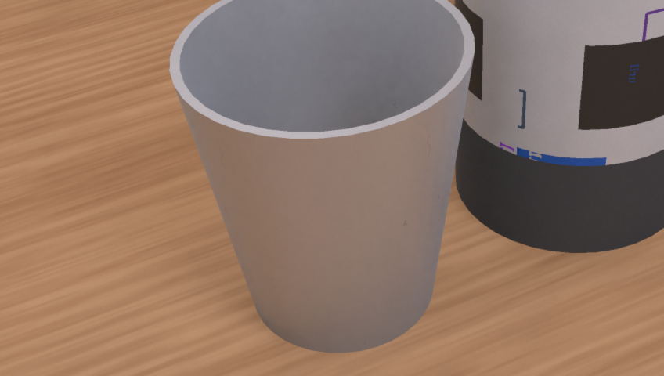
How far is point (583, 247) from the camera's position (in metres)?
0.406

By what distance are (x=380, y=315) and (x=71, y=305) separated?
115mm

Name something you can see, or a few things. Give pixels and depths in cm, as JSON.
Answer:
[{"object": "cup", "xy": [334, 194], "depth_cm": 32.2}]

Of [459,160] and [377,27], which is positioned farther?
[459,160]

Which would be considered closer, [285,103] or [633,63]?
[633,63]

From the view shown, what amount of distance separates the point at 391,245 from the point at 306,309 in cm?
3.9

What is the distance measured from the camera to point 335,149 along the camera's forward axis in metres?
0.309

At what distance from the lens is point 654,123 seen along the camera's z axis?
37.6 cm

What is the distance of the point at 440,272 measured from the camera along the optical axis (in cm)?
40.5

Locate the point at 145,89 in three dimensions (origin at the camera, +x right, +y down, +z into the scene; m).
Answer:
(-0.084, -0.044, 0.510)

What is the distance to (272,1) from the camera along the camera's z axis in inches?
14.75

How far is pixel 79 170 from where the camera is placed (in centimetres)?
46.8

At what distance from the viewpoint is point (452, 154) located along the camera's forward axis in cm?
34.6

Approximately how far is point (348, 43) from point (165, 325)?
0.116 metres

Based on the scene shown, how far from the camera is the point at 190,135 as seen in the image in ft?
1.577

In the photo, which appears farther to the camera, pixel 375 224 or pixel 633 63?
pixel 633 63

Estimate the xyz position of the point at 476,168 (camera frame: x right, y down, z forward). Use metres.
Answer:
(0.052, -0.007, 0.412)

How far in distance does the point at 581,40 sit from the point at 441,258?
10.0 centimetres
